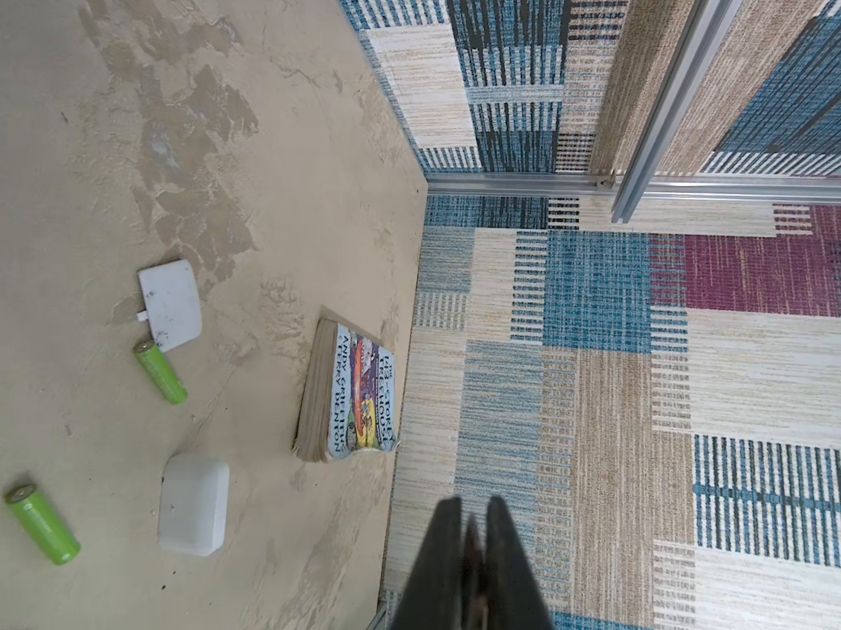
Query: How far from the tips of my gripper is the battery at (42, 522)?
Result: 8.7 inches.
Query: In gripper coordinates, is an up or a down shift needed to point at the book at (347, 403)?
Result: Down.
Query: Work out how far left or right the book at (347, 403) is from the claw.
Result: Left 5.2 inches.
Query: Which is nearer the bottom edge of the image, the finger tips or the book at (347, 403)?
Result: The finger tips.
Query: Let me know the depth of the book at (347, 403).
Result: 17.6 inches.
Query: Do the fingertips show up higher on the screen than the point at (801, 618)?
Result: Yes.
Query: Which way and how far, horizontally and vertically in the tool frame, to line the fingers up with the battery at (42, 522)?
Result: Left 7.6 inches, then down 3.4 inches.
